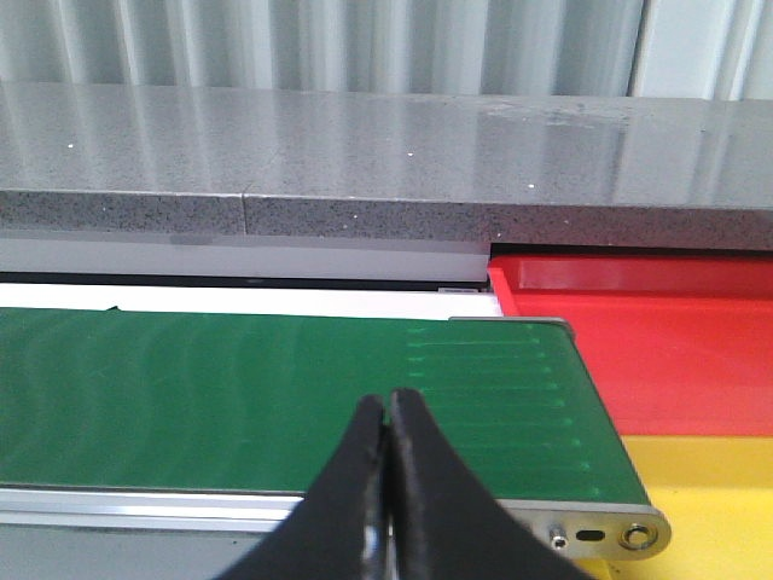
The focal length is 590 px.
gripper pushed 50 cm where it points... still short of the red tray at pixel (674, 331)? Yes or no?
no
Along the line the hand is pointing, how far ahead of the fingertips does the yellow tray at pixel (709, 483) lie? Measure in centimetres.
Looks like 17.3 cm.
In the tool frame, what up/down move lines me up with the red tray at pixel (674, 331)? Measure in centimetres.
The TCP, moving up or down in the gripper frame to center on the red tray at pixel (674, 331), needs to go 14.3 cm down.
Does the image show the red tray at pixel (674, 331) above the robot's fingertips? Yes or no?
Yes.
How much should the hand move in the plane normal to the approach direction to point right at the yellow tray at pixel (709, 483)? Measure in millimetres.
The gripper should go 182 mm right and 156 mm down.
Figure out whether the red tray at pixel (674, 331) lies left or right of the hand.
Should be right.
